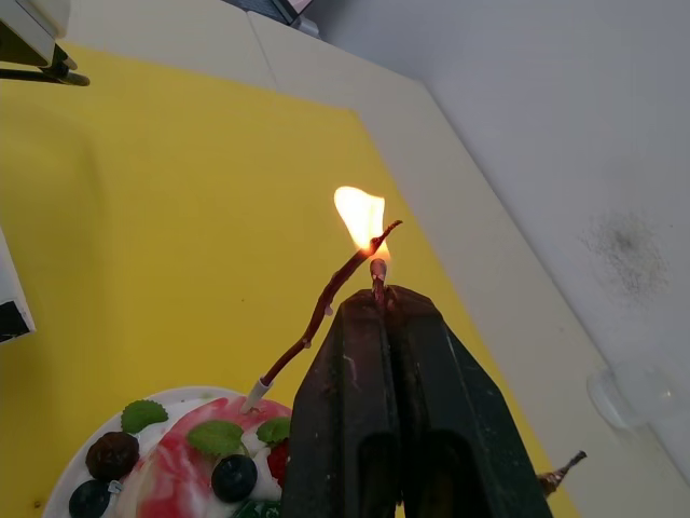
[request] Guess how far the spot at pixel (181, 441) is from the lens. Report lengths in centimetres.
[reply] 13.8 centimetres
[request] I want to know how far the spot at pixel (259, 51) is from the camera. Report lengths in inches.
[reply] 19.0 inches
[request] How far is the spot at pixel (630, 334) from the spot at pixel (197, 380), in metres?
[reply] 0.533 metres
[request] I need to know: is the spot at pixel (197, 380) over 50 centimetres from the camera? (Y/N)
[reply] N
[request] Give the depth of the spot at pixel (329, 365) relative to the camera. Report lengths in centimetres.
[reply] 7.0 centimetres
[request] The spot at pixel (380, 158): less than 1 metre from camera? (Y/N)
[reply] Y
